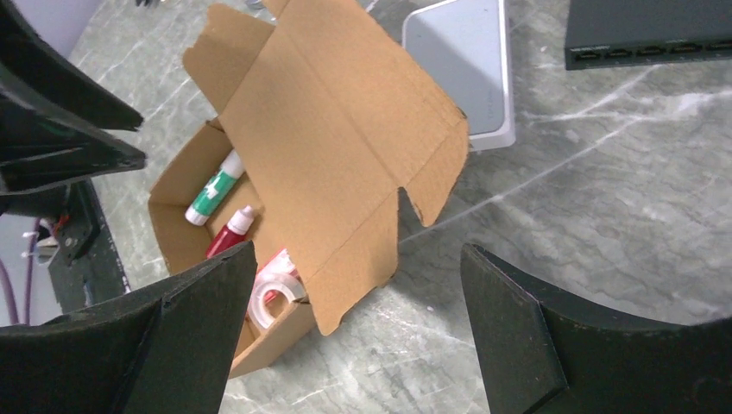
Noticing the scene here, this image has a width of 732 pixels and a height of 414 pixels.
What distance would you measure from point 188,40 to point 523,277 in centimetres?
48.7

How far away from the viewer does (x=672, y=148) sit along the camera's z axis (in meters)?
0.195

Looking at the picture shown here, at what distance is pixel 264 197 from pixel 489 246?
0.153 m

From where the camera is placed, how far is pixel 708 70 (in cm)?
19.4

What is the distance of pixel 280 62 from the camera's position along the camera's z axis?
0.853 ft

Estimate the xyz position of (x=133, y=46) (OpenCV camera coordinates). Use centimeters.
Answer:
(-33.4, -22.2, 51.7)

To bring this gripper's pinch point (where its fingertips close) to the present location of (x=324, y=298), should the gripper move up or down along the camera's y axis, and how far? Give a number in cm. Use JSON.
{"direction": "down", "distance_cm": 3.2}

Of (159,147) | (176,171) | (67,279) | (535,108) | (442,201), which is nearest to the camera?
(442,201)

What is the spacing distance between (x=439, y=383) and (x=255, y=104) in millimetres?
227

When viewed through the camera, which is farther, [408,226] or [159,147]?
[159,147]

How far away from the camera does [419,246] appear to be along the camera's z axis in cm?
25.3

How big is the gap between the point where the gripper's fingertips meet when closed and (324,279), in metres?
0.069

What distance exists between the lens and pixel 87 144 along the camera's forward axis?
9.75 inches

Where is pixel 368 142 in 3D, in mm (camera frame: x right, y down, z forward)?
(-3, -35, 210)

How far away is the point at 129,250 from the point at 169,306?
1.347 feet

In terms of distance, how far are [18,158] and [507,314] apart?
29.2 centimetres

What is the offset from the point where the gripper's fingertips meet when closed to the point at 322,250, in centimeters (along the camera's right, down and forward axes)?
(-2.4, 0.8, 7.1)

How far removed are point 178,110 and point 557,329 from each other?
1.512 ft

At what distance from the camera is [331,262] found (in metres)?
0.211

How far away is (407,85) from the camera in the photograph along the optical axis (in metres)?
0.194

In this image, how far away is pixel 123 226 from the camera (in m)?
0.442

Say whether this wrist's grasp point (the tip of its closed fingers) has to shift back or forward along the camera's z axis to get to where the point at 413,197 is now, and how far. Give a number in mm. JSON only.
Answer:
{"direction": "forward", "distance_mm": 32}

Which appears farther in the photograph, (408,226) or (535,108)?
(408,226)

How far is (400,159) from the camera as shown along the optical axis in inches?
7.64

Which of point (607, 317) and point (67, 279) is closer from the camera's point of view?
point (607, 317)

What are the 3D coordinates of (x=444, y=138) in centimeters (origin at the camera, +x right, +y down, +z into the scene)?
(3.4, -3.1, 17.4)

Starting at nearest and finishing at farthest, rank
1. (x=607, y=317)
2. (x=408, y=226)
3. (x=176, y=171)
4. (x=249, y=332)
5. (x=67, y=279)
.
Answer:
(x=607, y=317) → (x=408, y=226) → (x=249, y=332) → (x=176, y=171) → (x=67, y=279)
